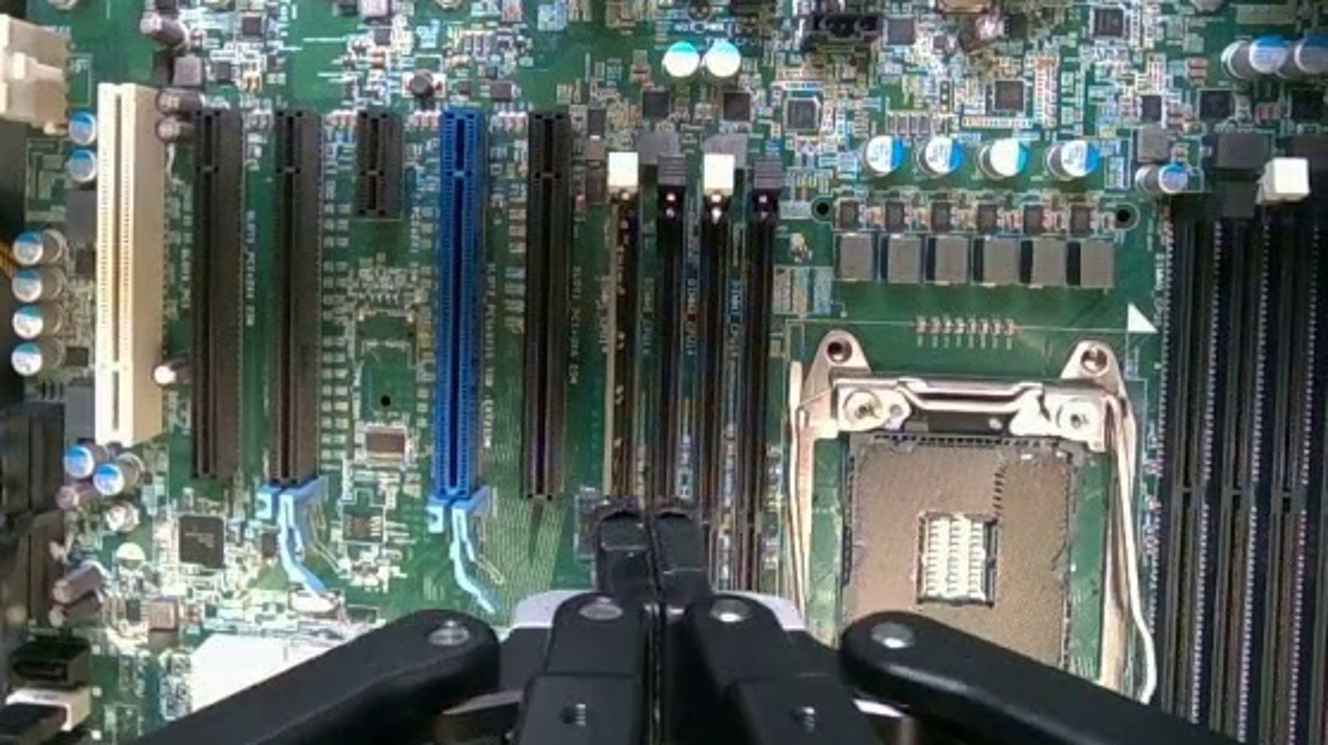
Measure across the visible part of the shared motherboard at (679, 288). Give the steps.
True size: about 27.0 cm
Edges: (20, 314), (1173, 270)
Apparent size = sqrt((1173 - 20)^2 + (314 - 270)^2) = 1154 px
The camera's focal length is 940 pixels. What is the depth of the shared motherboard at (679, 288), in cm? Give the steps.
Depth = focal length * true size / apparent size = 940 * 27.0 / 1154 = 22.0 cm
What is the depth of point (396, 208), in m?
0.221
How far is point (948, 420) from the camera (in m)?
0.211
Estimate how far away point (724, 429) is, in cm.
21.7
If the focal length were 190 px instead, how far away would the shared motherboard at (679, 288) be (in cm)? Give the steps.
Depth = focal length * true size / apparent size = 190 * 27.0 / 1154 = 4.4 cm
